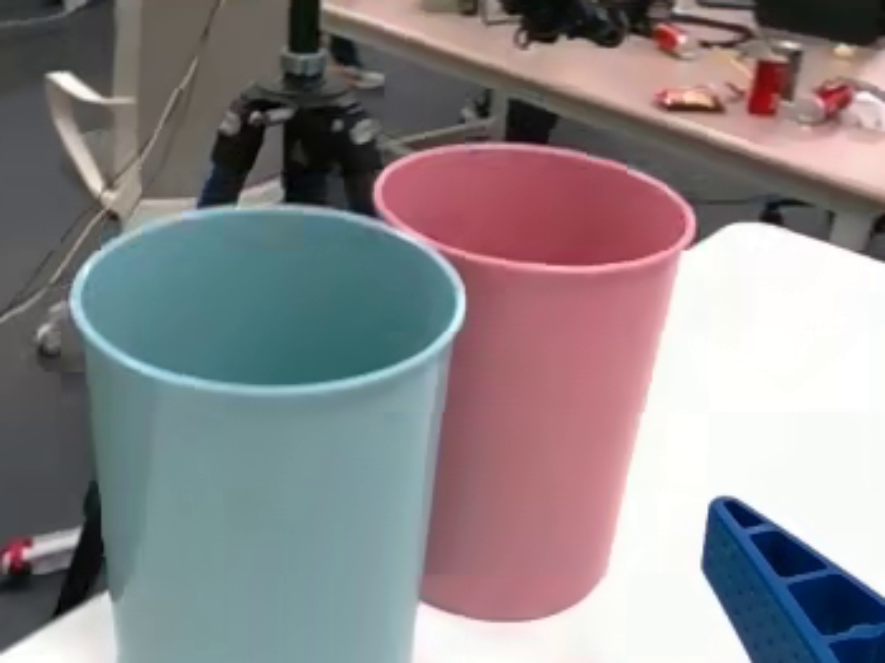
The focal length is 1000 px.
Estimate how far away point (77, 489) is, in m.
1.888
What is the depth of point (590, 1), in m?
0.961
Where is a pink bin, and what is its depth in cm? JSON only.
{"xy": [570, 287], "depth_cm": 44.7}
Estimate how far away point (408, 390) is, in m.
0.376
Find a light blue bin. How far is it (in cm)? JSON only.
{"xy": [266, 439], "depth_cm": 35.7}
